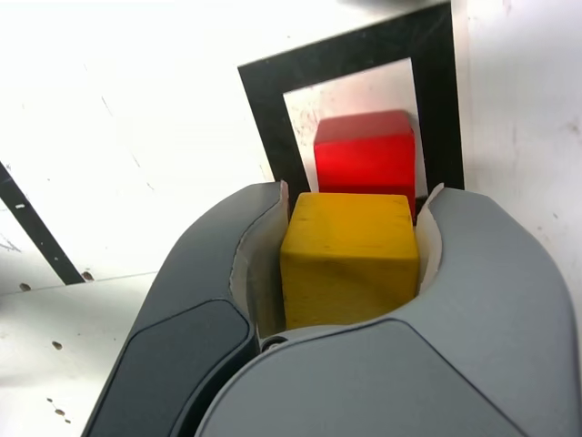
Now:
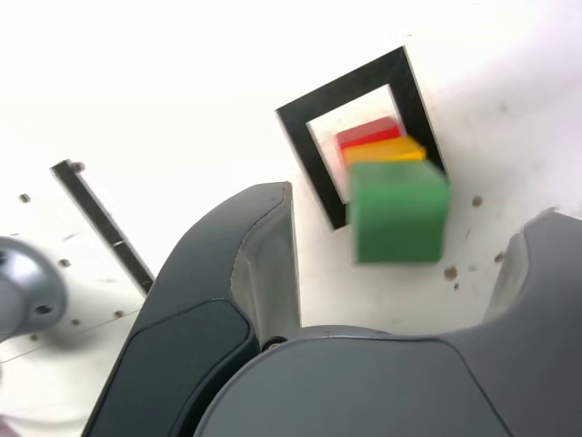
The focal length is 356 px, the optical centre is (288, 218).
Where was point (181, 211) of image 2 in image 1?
[105, 184]
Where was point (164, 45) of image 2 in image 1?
out of view
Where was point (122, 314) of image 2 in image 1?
[30, 287]
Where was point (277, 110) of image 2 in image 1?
[242, 71]
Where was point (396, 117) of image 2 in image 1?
[412, 112]
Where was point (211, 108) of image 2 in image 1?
[149, 48]
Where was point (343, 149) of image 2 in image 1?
[324, 151]
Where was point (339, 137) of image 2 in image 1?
[326, 125]
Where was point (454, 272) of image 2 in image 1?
hidden
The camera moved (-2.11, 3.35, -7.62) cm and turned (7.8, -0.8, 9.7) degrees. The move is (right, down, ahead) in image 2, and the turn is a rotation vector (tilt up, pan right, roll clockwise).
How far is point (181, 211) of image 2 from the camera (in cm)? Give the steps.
Same point in image 1: (105, 184)
Lens distortion: small
Without the rotation = (105, 184) rotated by (-7.8, 0.8, -9.7) degrees = (112, 263)
Parallax in x = 112 - 181 = -69 px
Pixels from centre = 112 - 288 = -176 px
Depth = (focal length · move right - pixels from centre · move ahead) / parallax = (356 · (-2.11) - (-176) · (-7.62)) / (-69) = (-751.16 - 1341.12) / (-69) = -2092.28 / (-69) = 30.3 cm
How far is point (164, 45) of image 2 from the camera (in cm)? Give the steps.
Same point in image 1: out of view, so can't triangulate
Estimated depth ≈ 24.8 cm
